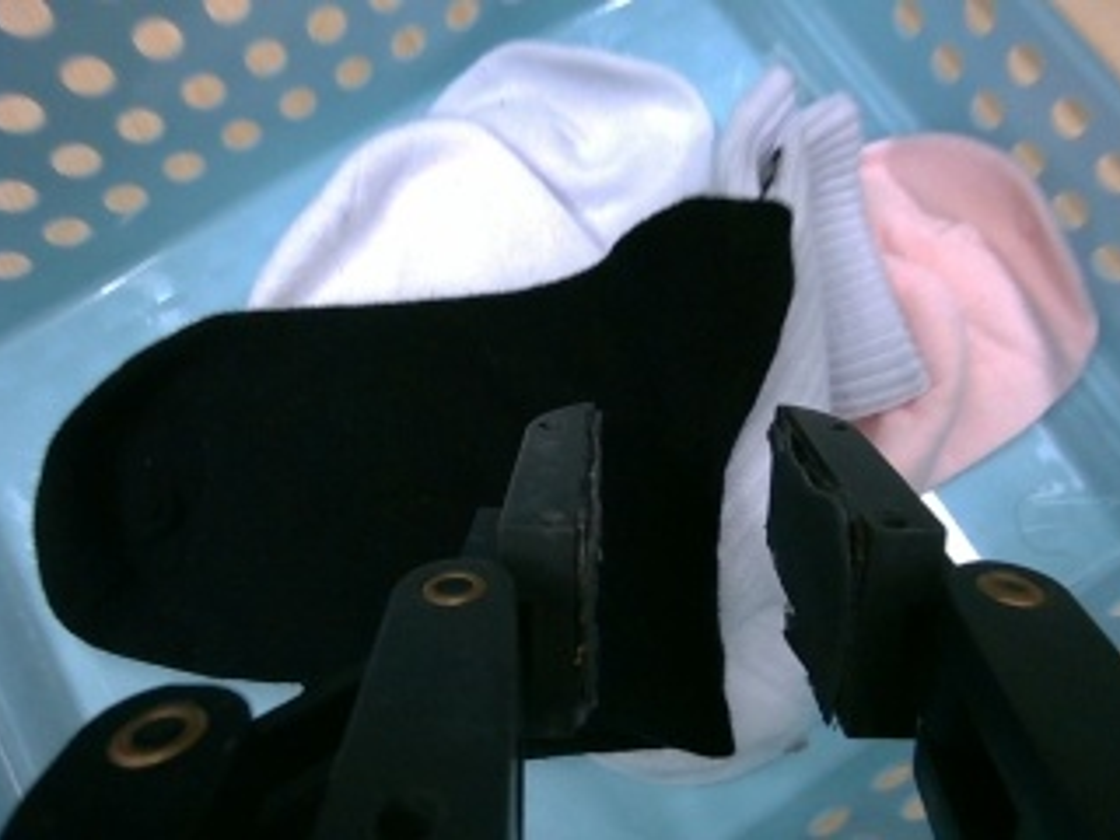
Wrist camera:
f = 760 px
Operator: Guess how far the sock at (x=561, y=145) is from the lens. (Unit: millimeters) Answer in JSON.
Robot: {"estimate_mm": 183}
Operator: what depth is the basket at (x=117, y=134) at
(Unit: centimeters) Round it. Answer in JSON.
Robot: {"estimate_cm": 16}
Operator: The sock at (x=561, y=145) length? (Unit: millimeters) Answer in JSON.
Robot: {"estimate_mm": 100}
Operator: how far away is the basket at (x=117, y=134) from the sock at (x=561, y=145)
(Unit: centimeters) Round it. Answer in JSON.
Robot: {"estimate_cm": 10}
